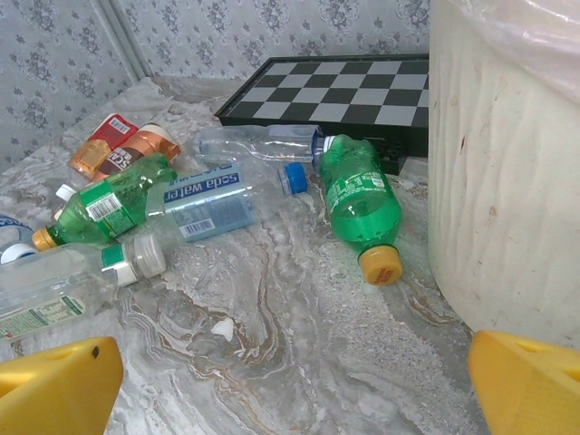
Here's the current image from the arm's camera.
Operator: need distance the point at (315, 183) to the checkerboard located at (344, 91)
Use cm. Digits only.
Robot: 14.3
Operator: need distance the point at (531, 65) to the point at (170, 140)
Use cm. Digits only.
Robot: 40.9
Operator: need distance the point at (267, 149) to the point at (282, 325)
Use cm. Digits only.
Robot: 19.9
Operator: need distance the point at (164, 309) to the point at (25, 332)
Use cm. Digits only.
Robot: 12.2
